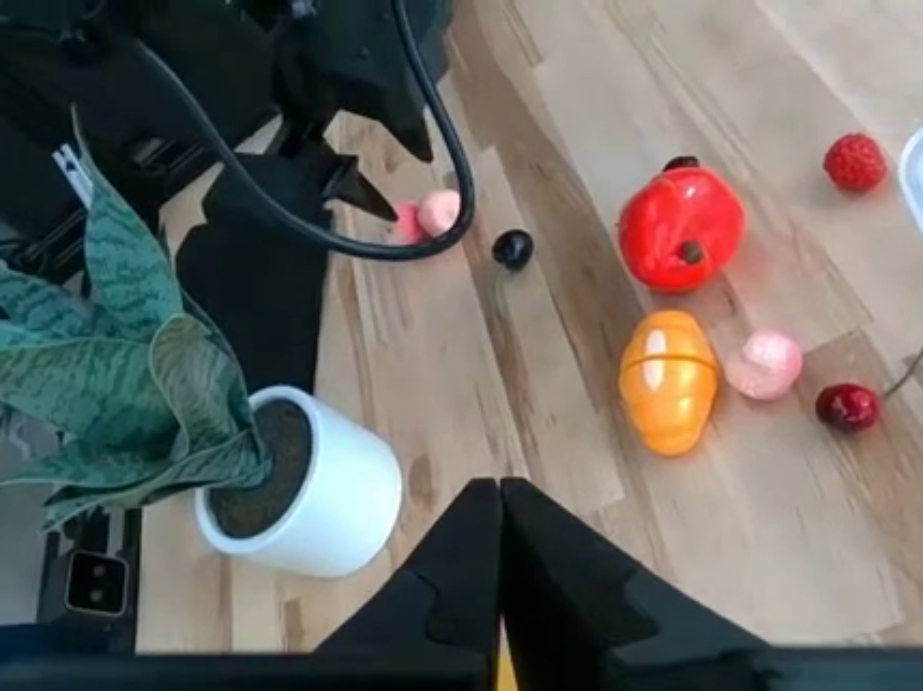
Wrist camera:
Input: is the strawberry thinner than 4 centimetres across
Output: Yes.
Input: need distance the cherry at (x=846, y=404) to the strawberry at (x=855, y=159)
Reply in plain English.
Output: The cherry and the strawberry sit about 12.5 centimetres from each other.
